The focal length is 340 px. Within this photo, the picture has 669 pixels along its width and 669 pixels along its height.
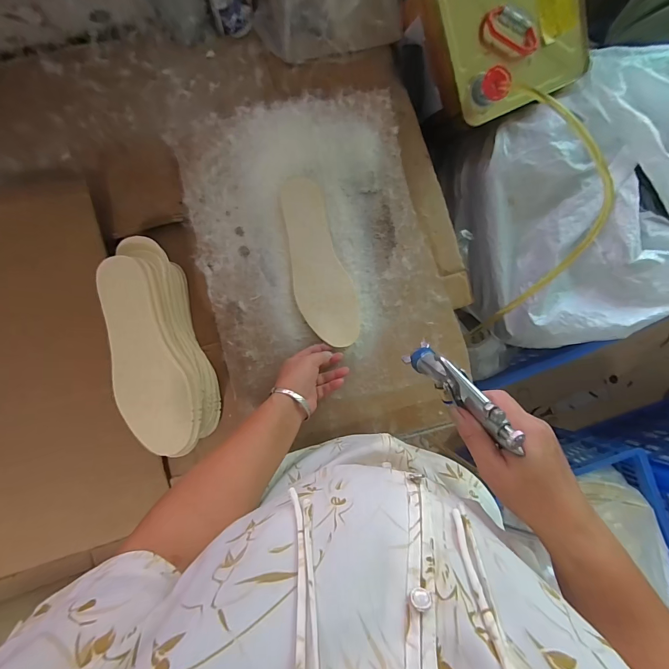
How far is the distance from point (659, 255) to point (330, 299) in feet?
1.64

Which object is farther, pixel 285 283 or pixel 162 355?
pixel 285 283

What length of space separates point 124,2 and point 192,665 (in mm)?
802

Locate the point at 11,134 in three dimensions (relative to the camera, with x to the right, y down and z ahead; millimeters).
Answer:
(-528, -327, 563)

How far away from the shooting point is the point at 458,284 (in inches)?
22.88

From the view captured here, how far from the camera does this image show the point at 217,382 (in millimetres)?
534

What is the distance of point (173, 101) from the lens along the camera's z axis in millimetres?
567

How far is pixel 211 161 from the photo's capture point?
0.53 m

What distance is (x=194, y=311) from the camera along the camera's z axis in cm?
55.8

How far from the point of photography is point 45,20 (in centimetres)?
51.6

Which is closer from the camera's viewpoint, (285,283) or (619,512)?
(285,283)

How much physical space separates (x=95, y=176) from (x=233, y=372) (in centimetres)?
37.1

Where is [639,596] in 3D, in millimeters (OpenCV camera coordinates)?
(230, 197, 260)

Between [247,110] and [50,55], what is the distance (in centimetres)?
35.4

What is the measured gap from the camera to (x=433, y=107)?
0.62 metres

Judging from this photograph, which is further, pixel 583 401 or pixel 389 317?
pixel 583 401

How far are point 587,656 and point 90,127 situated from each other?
816 millimetres

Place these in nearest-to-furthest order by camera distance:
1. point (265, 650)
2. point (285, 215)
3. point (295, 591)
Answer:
point (265, 650) → point (295, 591) → point (285, 215)

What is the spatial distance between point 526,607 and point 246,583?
164 mm

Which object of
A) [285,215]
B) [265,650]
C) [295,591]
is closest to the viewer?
[265,650]

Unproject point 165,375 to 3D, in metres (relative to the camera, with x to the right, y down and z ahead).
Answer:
(-0.227, 0.056, 0.464)

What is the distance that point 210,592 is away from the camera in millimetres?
194

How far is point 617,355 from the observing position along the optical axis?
1.34m
